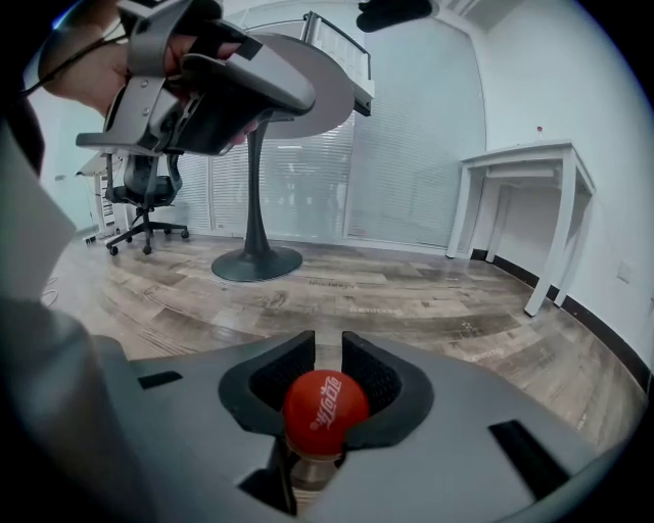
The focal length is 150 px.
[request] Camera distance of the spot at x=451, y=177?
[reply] 0.887 meters
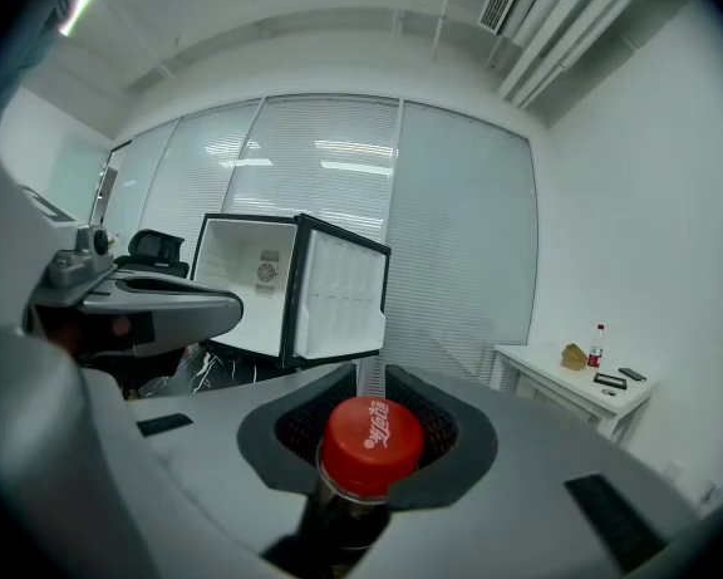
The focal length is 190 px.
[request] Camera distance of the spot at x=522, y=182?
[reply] 0.987 meters
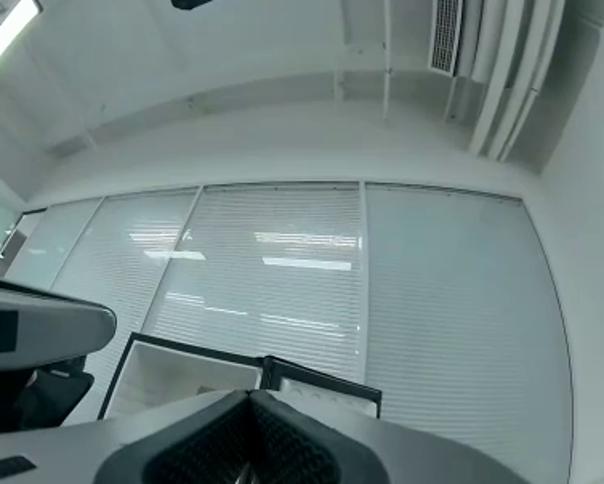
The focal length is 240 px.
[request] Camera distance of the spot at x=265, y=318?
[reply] 1.096 meters
